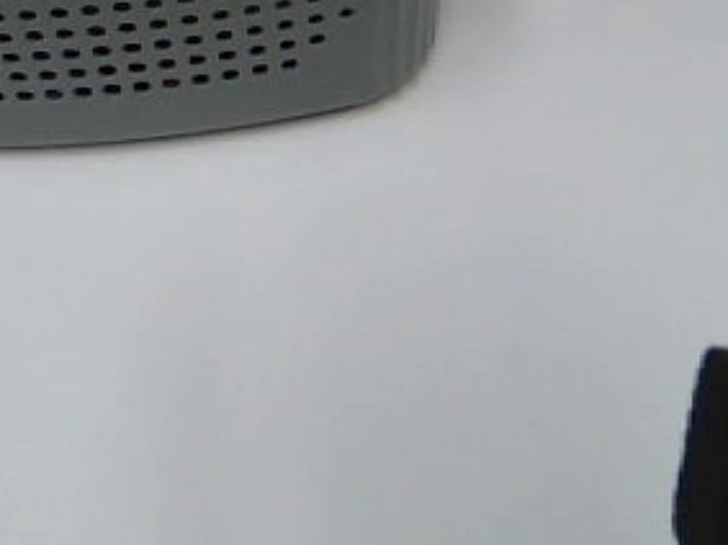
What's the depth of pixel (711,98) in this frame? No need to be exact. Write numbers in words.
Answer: Eighteen inches
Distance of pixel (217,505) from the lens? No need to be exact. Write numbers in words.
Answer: Fifteen inches
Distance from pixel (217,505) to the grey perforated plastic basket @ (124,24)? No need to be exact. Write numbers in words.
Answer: Six inches
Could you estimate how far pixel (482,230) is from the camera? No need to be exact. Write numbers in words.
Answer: Seventeen inches
